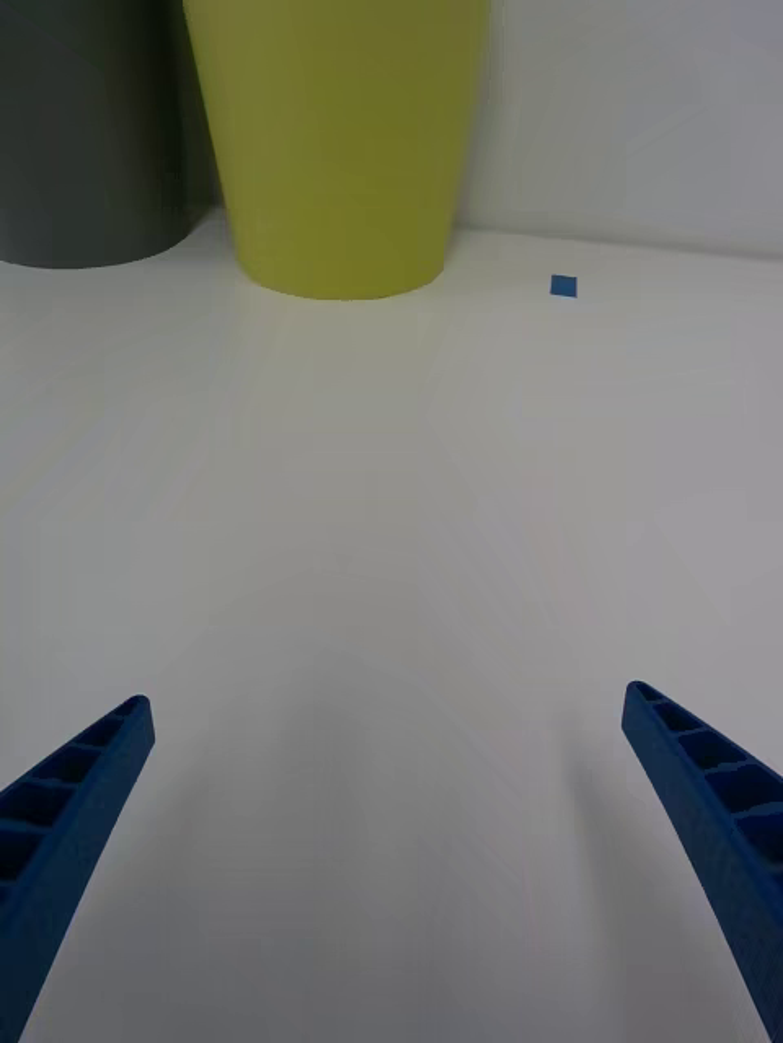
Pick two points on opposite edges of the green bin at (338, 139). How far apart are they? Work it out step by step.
True size: about 16.3 cm
Opposite edges: (214, 149), (465, 149)
Size in the image = 465 - 214 = 251 px
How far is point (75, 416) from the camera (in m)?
0.32
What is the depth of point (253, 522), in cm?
27.2
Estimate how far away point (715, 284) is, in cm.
49.3
